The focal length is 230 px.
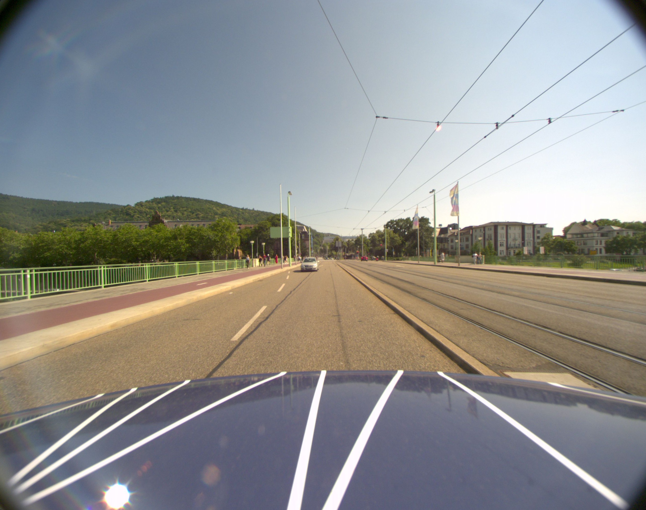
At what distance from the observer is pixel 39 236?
69.1m

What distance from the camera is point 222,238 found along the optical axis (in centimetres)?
7268

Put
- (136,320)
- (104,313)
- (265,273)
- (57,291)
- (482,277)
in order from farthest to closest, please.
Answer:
(265,273) → (482,277) → (57,291) → (104,313) → (136,320)

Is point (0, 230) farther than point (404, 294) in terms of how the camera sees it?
Yes

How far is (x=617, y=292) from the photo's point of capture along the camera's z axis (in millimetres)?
9552

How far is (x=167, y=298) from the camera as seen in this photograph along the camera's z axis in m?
8.56

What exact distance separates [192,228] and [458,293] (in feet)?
265

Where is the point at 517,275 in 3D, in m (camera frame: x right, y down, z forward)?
(14.98, 1.36, 17.61)

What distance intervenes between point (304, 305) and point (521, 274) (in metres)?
18.6

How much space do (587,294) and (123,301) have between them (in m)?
17.4

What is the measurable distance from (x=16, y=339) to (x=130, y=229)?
8500 cm

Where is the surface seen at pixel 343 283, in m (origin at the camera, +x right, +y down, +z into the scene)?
(1.10, 1.51, 13.34)

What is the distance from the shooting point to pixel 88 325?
5.26 meters

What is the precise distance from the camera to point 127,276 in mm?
11435

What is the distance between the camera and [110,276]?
10.6m

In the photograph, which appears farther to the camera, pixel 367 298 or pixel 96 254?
pixel 96 254

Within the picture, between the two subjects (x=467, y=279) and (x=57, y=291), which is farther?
(x=467, y=279)

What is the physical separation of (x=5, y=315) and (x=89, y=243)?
87.5 metres

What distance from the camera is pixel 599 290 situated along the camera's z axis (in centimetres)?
987

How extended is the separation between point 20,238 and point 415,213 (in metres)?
111

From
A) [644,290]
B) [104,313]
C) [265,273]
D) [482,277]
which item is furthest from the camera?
[265,273]

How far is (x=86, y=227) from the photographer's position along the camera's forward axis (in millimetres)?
71735

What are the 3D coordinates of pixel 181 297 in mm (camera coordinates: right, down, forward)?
(-5491, 1551, 8714)
